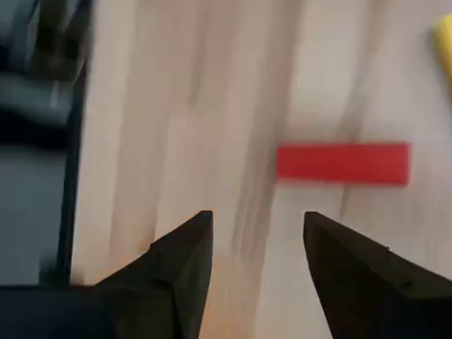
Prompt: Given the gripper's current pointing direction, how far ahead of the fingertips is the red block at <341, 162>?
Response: 7.8 centimetres

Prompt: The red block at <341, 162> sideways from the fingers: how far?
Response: 5.4 centimetres to the right

